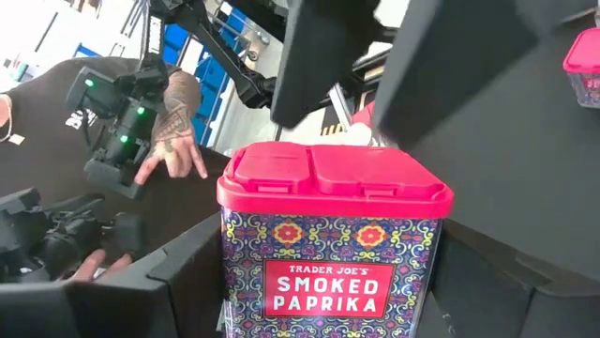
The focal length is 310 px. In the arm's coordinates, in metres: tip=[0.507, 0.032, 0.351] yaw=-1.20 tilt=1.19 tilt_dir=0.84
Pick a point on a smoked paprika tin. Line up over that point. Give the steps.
Smoked paprika tin: pixel (334, 249)
Going straight down, the gripper lands at: (331, 221)
Error right in the image ≈ 0.015 m
Error up in the image ≈ -0.017 m
Image right, in the arm's axes = (cos(yaw), sin(yaw)) = (cos(-1.20), sin(-1.20)) = (0.362, -0.932)
Image up, in the arm's axes = (-sin(yaw), cos(yaw)) = (0.932, 0.362)
Move = error right × image right + error up × image up = 0.015 × (0.362, -0.932) + (-0.017) × (0.932, 0.362) = (-0.010, -0.020) m
New position = tip + move = (0.507, 0.032) + (-0.010, -0.020) = (0.497, 0.012) m
Length of the move = √((-0.010)² + (-0.020)²) = 0.022 m
Already lined up (within 0.02 m)? 0.022 ≥ 0.02, so no
